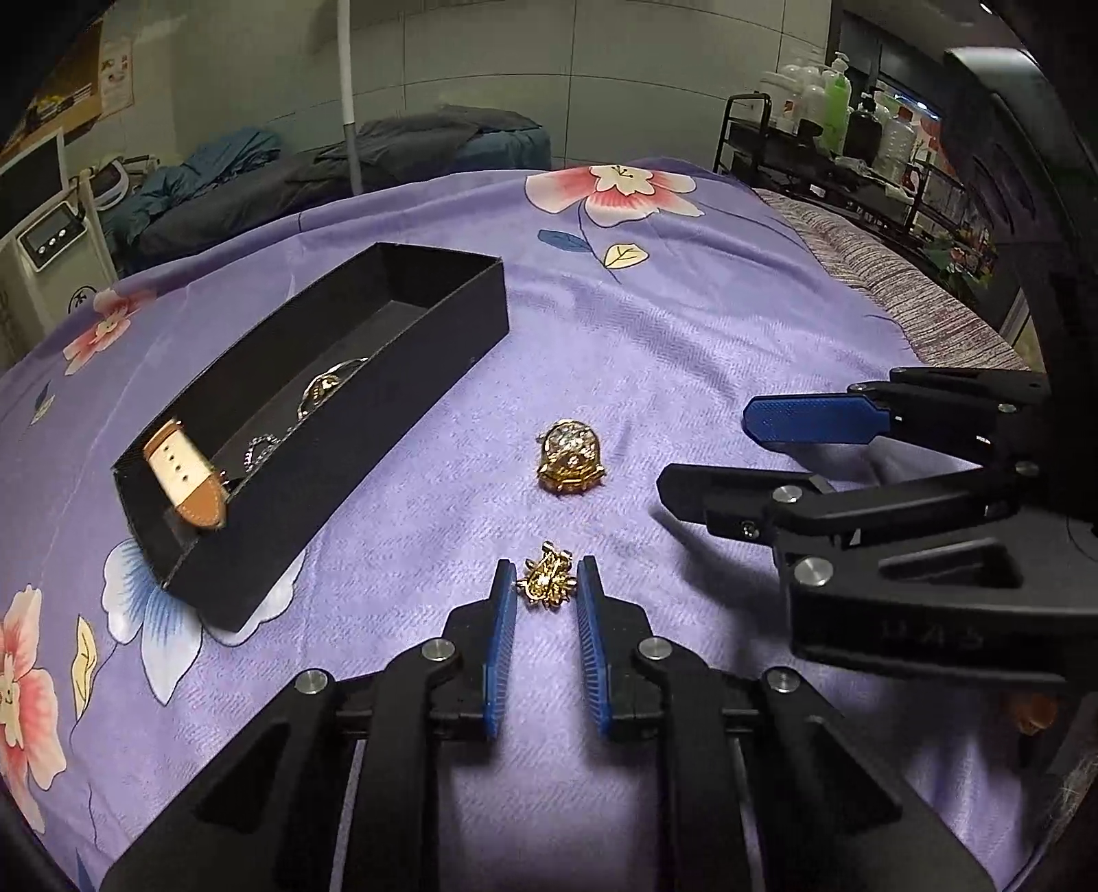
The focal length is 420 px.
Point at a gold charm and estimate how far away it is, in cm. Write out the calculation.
Position in the image: (569, 466)
Edges: (571, 420), (571, 493)
Span in pixels = 493 - 420 = 73 px
Real span ≈ 2.6 cm
Depth = focal length × real span / span in pixels = 420 × 2.6 / 73 = 15.0 cm
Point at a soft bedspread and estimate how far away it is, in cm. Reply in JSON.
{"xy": [650, 326], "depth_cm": 19.1}
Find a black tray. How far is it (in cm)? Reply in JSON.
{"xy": [429, 333], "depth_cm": 16.1}
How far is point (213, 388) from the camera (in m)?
0.155
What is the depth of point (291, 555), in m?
0.134
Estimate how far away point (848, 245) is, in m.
0.304
